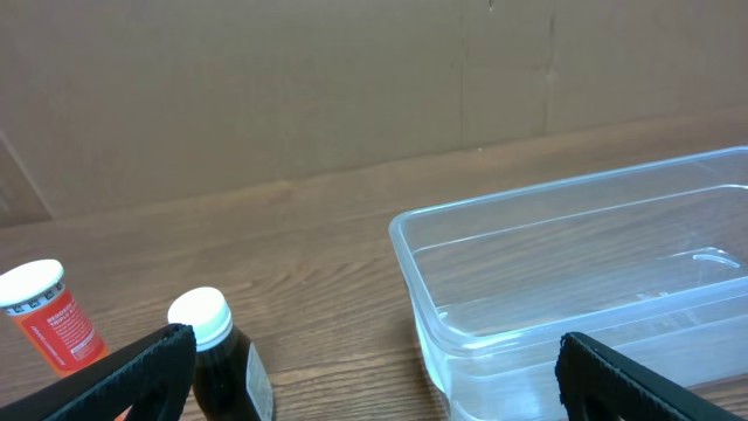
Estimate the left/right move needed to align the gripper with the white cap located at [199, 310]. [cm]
Probably 9.3 cm left.
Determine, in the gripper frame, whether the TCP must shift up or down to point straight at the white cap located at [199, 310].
The gripper should go down.
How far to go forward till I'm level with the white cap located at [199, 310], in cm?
Roughly 8.7 cm ahead of the tips.
